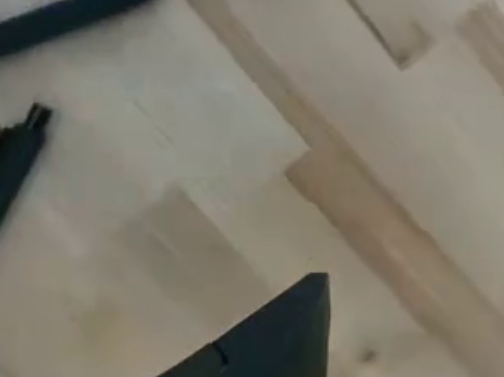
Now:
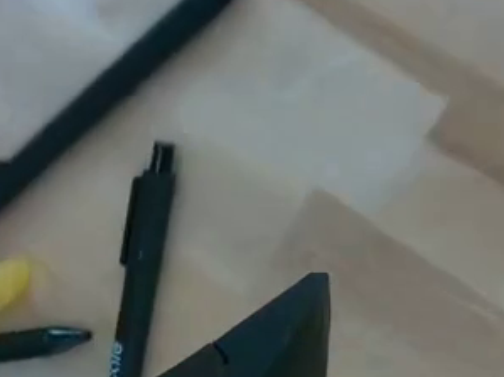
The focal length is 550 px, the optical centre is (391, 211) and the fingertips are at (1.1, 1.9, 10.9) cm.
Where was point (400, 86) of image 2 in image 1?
[272, 123]
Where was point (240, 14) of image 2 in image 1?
[150, 16]
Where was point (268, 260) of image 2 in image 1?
[111, 234]
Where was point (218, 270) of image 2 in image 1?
[60, 232]
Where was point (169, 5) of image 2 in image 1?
out of view
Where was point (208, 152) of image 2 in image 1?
[80, 124]
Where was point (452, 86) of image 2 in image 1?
[315, 136]
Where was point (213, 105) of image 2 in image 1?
[98, 85]
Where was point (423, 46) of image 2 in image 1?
[302, 97]
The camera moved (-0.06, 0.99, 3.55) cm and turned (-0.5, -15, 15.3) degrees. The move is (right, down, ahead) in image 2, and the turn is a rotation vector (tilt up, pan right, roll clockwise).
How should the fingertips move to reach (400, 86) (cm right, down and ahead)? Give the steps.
In image 1: (272, 123)
Lens distortion: small
Without the rotation = (272, 123) rotated by (0.5, 15, -15.3) degrees = (397, 135)
Parallax in y = 135 − 86 = 49 px
Pixels from centre = 135 − 211 = -76 px
Depth = (focal length × move down − pixels from centre × move ahead) ÷ parallax = (550 × 0.99 − (-76) × 3.55) ÷ 49 = (544.5 − (-269.8)) ÷ 49 = 814.3 ÷ 49 = 16.6 cm
Right of the camera = (x − centre x) × depth ÷ focal length = (400 − 391) × 16.6 ÷ 550 = 0.3 cm
Down from the camera = (y − centre y) × depth ÷ focal length = (86 − 211) × 16.6 ÷ 550 = -3.8 cm
Offset = (right, down, depth) − fingertips = (0.3, -3.8, 16.6) − (1.1, 1.9, 10.9) = (-0.8, -5.7, 5.7) cm
Between the fingers? no
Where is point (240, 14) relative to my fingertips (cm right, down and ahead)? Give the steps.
In image 1: (150, 16)
Lens distortion: small
Without the rotation = (150, 16) rotated by (0.5, 15, -15.3) degrees = (267, 74)
Parallax in y = 74 − 14 = 60 px
Pixels from centre = 74 − 211 = -137 px
Depth = (focal length × move down − pixels from centre × move ahead) ÷ parallax = (550 × 0.99 − (-137) × 3.55) ÷ 60 = (544.5 − (-486.35)) ÷ 60 = 1030.85 ÷ 60 = 17.2 cm
Right of the camera = (x − centre x) × depth ÷ focal length = (240 − 391) × 17.2 ÷ 550 = -4.7 cm
Down from the camera = (y − centre y) × depth ÷ focal length = (14 − 211) × 17.2 ÷ 550 = -6.2 cm
Offset = (right, down, depth) − fingertips = (-4.7, -6.2, 17.2) − (1.1, 1.9, 10.9) = (-5.8, -8.1, 6.3) cm
Between the fingers? no
